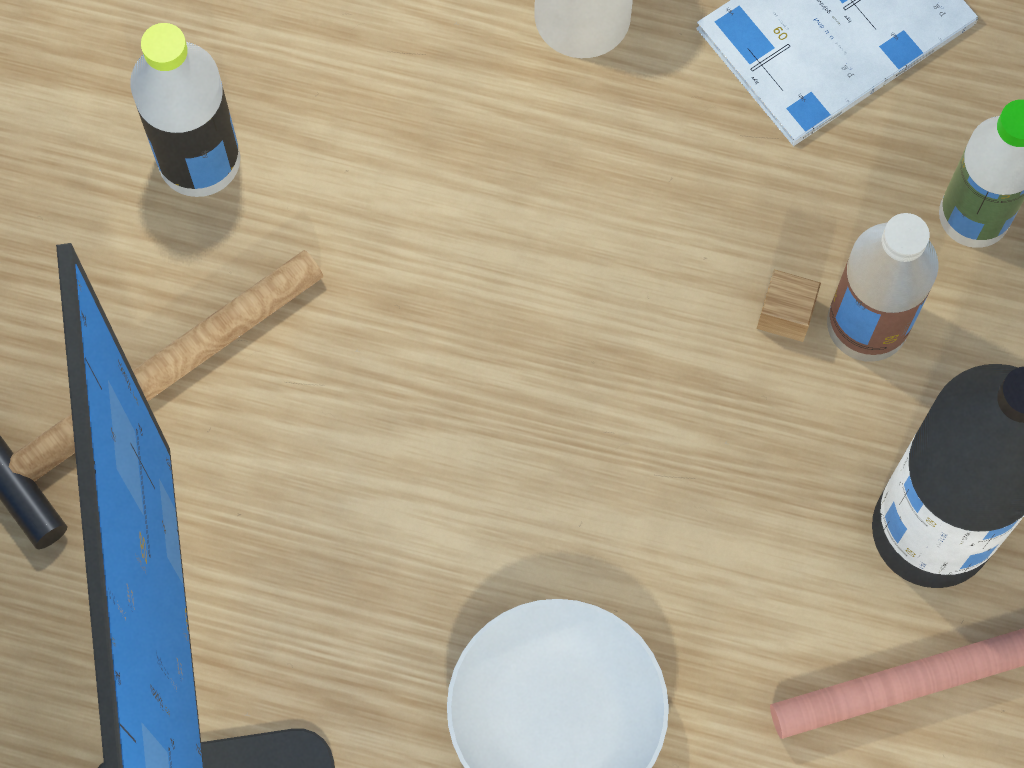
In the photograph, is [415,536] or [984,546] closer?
[984,546]

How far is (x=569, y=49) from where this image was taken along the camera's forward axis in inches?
67.87

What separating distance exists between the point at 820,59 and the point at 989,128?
197 millimetres

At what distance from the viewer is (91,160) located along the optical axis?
1705 millimetres

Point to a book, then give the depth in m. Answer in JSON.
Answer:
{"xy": [826, 50], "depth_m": 1.725}

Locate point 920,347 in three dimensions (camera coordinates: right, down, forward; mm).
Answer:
(302, -27, 1658)

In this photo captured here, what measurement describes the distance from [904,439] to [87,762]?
626 mm

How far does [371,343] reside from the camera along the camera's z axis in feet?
5.441

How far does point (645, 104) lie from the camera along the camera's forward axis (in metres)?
1.722

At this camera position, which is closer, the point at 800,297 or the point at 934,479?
the point at 934,479

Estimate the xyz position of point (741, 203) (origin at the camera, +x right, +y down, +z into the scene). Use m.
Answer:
(0.173, -0.136, 1.695)

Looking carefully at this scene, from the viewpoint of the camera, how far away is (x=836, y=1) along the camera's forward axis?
173.8 centimetres

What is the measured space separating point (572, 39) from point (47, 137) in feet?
1.335

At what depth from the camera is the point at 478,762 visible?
1.537m

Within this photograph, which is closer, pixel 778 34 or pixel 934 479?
pixel 934 479

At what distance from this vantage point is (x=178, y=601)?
57.46 inches

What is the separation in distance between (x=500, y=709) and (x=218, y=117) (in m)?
0.465

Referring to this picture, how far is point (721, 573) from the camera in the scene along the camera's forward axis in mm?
1603

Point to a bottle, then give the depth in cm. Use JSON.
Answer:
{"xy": [184, 113], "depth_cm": 156.8}
